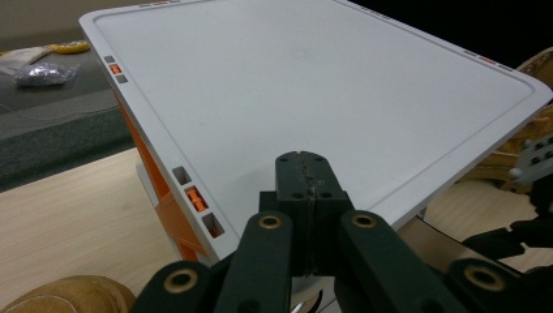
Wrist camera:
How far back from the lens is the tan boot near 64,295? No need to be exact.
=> Depth: 18 cm.
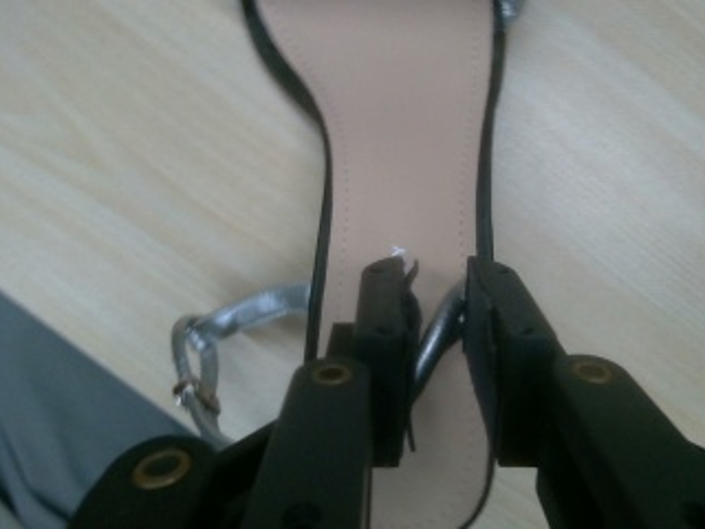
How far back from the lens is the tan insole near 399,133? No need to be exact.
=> Depth: 16 cm.
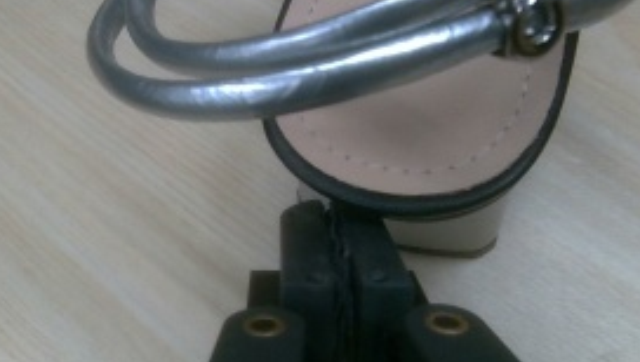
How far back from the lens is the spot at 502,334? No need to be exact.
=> Depth: 12 cm.
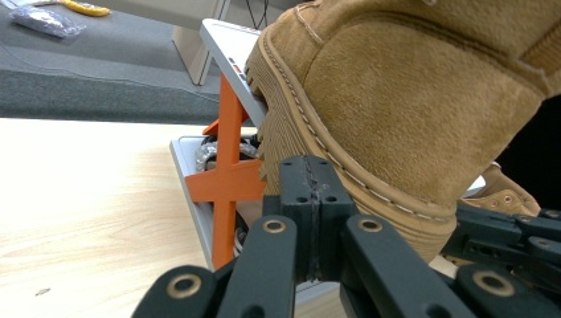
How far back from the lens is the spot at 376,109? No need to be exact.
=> Depth: 14 cm.
